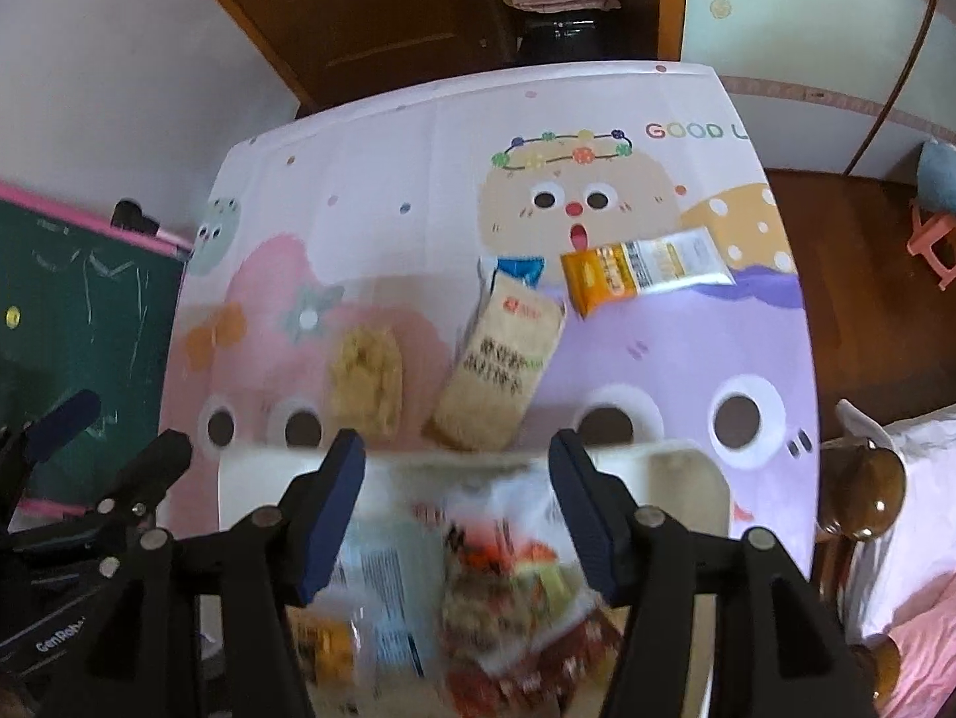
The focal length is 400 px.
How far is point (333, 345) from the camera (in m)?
0.336
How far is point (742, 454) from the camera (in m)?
0.219
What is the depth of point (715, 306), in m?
0.253
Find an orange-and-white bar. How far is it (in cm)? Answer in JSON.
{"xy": [644, 268], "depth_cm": 25.9}
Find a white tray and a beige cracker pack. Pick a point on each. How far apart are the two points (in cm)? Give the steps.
White tray: pixel (687, 472), depth ≈ 20.2 cm
Beige cracker pack: pixel (499, 364), depth ≈ 26.4 cm
Offset across the image ≈ 12.6 cm
Depth offset = 26.4 - 20.2 = 6.2 cm
Distance = √(offset across the image² + depth offset²) = √(12.6² + 6.2²) = 14.0 cm
